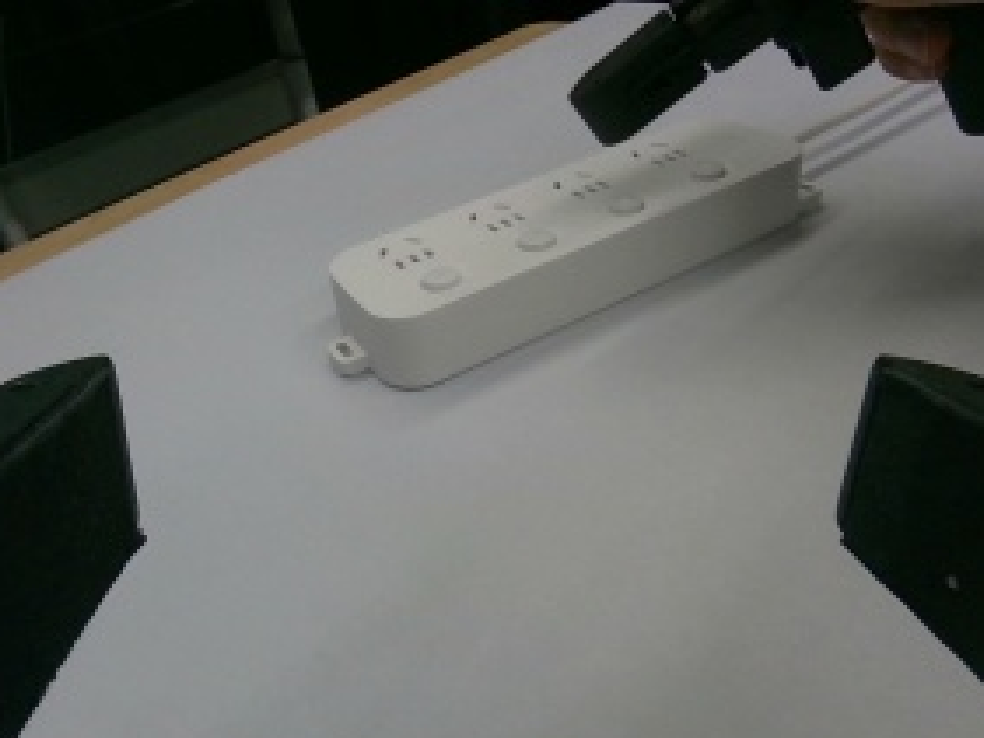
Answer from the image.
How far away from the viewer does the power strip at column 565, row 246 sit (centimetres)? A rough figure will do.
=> 29 centimetres
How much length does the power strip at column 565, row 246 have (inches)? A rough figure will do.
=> 8 inches
